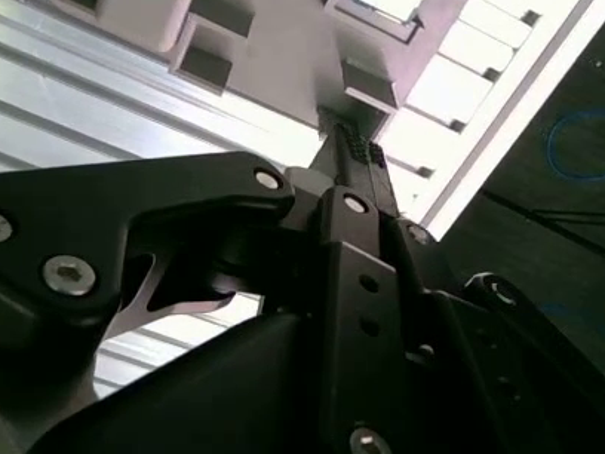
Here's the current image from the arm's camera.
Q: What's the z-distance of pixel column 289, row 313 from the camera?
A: 9.2 centimeters
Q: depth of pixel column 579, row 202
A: 143.4 centimeters
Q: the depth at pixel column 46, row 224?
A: 7.9 centimeters
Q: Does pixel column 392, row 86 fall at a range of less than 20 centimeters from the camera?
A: No
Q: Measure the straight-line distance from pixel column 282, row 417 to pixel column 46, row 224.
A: 4.0 centimeters
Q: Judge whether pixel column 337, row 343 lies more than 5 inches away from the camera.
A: No
